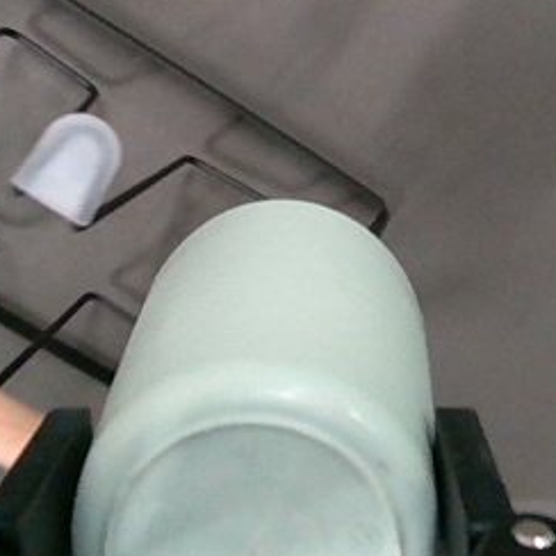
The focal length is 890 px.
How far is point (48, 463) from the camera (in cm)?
13.6
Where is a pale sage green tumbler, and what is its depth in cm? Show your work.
Pixel: (254, 513)
Edge pixels: (92, 447), (429, 447)
Span in the image = 429 - 92 = 337 px
Actual span ~ 5.3 cm
Distance = focal length * actual span / span in the image = 890 * 5.3 / 337 = 14.0 cm
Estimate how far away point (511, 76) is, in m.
0.373
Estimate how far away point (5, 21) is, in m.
0.355
